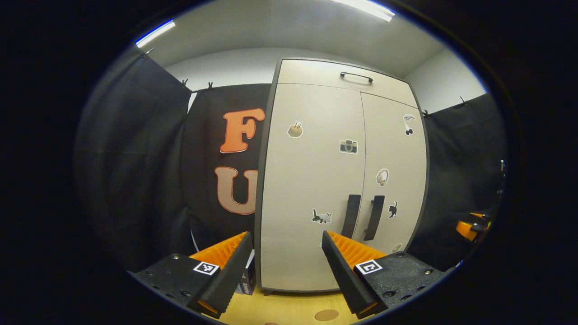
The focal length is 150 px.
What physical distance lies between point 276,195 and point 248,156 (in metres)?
0.522

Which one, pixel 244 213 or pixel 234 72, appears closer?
pixel 244 213

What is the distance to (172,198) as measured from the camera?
0.627 metres

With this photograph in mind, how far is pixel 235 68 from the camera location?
927 mm

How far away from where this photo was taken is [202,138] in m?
0.806

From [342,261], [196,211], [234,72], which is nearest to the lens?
[342,261]

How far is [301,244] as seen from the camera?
31.5 centimetres

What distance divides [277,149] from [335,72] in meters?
0.366

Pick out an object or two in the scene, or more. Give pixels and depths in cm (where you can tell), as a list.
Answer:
- wooden tabletop (289, 307)
- dark box (248, 277)
- round brown disc (325, 314)
- tall beige cabinet (315, 180): 32.8 cm

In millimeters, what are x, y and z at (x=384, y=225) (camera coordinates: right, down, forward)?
(258, 184, 294)

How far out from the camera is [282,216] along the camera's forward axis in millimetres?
327

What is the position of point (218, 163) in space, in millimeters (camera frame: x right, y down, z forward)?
(-418, -11, 794)

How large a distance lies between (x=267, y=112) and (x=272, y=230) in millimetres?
347

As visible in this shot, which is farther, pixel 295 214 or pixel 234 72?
pixel 234 72

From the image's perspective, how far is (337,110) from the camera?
0.345m

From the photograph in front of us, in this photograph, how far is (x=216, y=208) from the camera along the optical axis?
0.774 metres

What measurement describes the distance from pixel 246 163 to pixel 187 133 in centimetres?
49.3

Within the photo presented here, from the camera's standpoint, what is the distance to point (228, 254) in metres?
0.091
